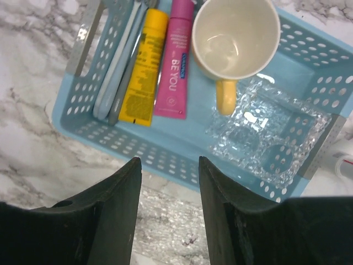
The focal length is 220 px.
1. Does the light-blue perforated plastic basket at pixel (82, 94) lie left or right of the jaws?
Left, I think.
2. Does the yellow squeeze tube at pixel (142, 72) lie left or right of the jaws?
Left, I think.
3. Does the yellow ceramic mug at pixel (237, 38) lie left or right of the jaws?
Right, I think.
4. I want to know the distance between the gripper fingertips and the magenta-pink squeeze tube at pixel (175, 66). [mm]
167 millimetres from the fingertips.
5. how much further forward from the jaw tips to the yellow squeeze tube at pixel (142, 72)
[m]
Approx. 0.160 metres.
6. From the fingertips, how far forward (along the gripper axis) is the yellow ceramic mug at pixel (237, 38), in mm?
Around 183 millimetres to go.
